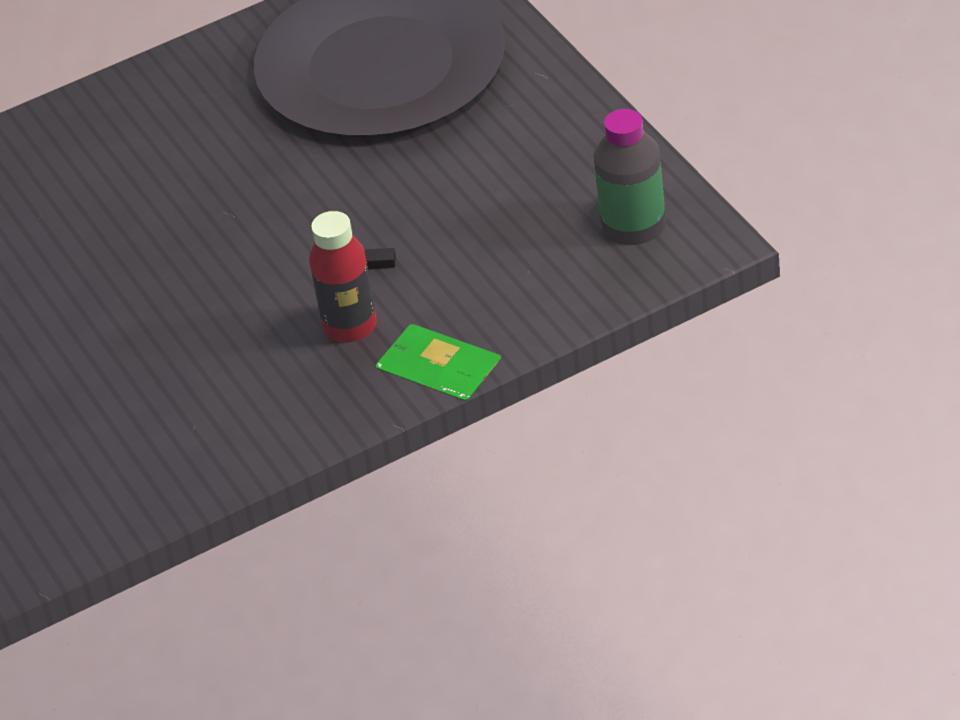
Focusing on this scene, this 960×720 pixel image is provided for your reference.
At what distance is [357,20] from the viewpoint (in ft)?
9.29

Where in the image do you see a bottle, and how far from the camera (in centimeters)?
(629,181), 254.2 centimeters

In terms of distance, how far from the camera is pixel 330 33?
2.82 m

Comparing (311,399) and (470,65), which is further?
(470,65)

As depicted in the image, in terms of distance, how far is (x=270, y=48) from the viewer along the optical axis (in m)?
2.80

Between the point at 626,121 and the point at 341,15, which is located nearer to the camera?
the point at 626,121

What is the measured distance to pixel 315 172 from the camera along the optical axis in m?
2.70

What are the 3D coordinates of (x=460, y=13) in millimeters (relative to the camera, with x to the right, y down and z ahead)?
(-17, -304, 2810)

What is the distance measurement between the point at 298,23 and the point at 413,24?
102 mm

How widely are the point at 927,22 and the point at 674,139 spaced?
391 mm

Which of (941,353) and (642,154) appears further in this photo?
(941,353)

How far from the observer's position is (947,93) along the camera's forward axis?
4.08 metres

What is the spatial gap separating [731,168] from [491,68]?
131.7 centimetres

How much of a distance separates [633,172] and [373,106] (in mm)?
305

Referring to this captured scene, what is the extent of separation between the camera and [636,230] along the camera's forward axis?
8.463 feet

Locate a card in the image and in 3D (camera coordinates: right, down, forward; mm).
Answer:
(438, 362), at (-33, 2, 2517)

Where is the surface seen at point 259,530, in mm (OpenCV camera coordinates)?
(-253, 196, 3671)

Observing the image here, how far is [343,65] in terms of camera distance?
2.79 metres

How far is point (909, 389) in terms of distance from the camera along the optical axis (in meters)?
3.72
